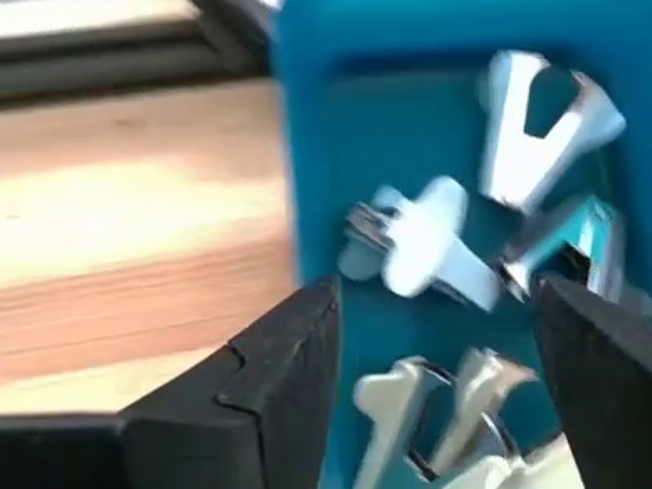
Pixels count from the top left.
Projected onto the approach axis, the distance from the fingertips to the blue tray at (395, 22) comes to 0.095 meters.
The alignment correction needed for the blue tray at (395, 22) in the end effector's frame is 0.010 meters to the left and 0.048 meters up.
